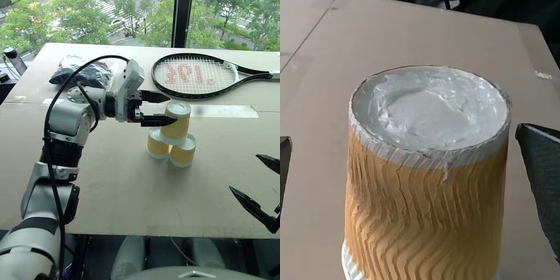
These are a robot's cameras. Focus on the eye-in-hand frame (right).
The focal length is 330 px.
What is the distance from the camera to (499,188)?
115 millimetres

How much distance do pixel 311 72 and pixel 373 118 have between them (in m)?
0.322

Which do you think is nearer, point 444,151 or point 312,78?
point 444,151

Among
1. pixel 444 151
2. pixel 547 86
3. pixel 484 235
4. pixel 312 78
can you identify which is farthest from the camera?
pixel 547 86

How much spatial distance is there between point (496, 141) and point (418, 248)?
43 millimetres

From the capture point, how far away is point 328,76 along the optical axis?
1.294ft

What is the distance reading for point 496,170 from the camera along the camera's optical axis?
0.357 feet

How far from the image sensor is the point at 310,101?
1.154 feet

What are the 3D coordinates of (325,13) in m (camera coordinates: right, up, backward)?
(-0.158, 0.213, -0.531)

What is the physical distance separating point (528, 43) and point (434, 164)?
557 mm

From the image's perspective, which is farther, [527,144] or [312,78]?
[312,78]

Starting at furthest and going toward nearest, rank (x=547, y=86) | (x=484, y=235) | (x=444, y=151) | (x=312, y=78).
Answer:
(x=547, y=86) > (x=312, y=78) > (x=484, y=235) > (x=444, y=151)

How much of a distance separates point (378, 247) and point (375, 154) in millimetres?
36

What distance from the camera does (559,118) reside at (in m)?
0.432

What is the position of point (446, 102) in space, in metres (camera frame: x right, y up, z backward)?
(0.009, 0.013, -0.117)

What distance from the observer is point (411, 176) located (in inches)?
3.83

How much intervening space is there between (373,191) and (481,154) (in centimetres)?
3.5

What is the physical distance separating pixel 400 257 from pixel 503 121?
0.056 m

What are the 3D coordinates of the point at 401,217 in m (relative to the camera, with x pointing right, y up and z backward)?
(-0.006, -0.025, -0.105)

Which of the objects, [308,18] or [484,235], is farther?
[308,18]

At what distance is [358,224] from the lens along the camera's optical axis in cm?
11.7

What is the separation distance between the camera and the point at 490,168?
10.5cm

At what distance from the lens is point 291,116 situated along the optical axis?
329mm
